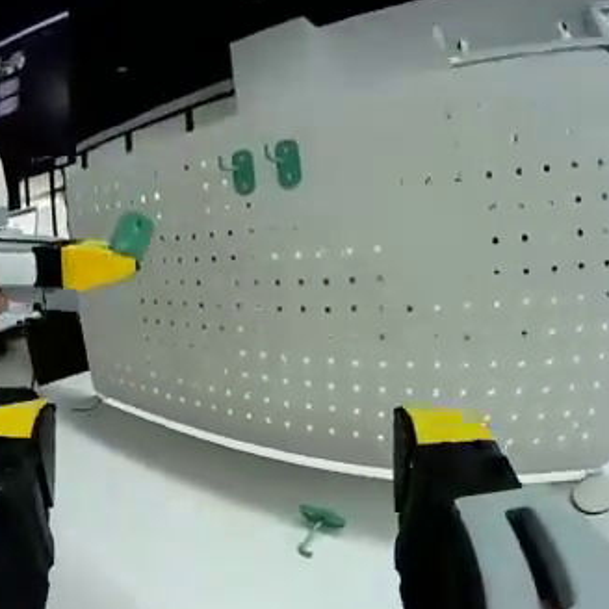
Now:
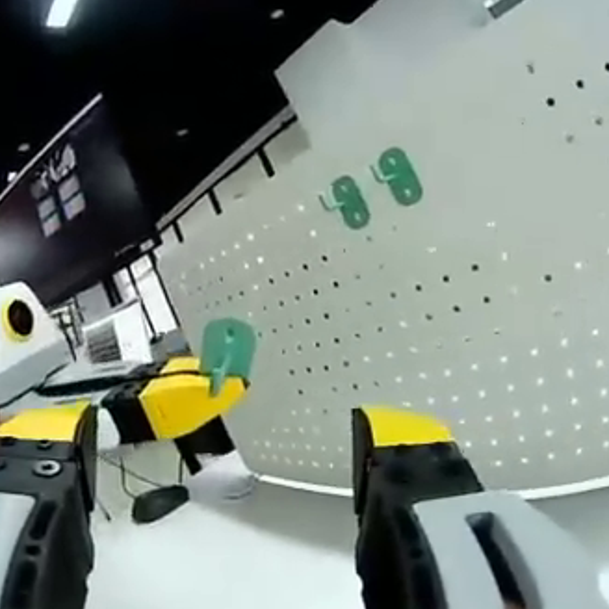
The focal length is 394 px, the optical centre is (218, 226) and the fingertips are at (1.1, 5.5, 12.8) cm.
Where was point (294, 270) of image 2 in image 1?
[181, 212]
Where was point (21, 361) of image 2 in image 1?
out of view
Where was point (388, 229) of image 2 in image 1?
[266, 202]
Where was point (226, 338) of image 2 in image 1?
[134, 228]
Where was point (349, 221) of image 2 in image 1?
[237, 186]
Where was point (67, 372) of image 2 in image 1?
[4, 233]
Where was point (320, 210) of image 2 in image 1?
[216, 169]
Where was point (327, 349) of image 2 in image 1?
[189, 289]
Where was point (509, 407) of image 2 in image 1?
[351, 404]
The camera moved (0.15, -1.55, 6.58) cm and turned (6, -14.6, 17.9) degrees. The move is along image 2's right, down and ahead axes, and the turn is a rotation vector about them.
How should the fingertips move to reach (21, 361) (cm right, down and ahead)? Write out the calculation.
In image 1: out of view, so can't triangulate
Depth by eye ≈ 18.9 cm
Right of the camera ≈ -10.9 cm
Down from the camera ≈ 7.5 cm
From the fingertips = (right, down, depth) - fingertips = (-10.9, 7.5, 18.9) - (1.1, 5.5, 12.8) = (-12.0, 2.0, 6.1) cm
Between the fingers? no
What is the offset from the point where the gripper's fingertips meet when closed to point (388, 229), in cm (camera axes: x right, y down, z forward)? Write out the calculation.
In image 1: (266, 202)
Lens distortion: too large to triangulate
Depth by eye ≈ 29.0 cm
Right of the camera ≈ 13.5 cm
Down from the camera ≈ 0.3 cm
From the fingertips = (right, down, depth) - fingertips = (13.5, 0.3, 29.0) - (1.1, 5.5, 12.8) = (12.4, -5.2, 16.2) cm
Between the fingers? no
